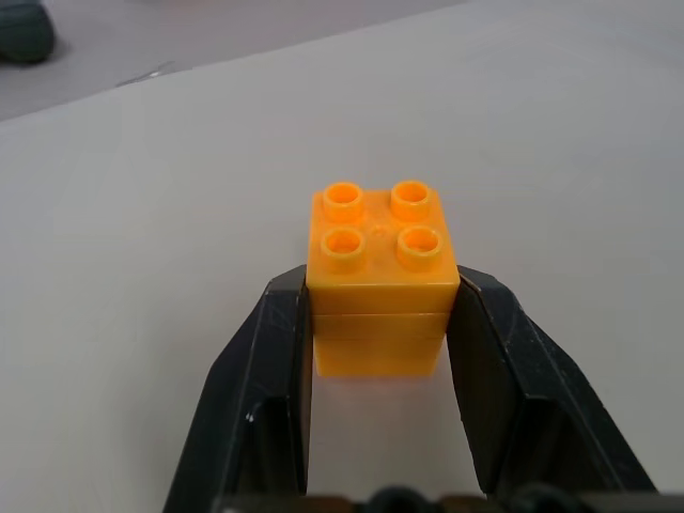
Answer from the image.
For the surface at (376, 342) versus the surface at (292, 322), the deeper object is the surface at (376, 342).
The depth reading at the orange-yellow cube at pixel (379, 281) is 8.2 cm.
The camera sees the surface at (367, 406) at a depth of 9.5 cm.
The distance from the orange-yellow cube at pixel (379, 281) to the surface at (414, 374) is 3.2 cm.
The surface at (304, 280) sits 8.5 cm from the camera.
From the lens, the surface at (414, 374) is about 10.1 cm away.
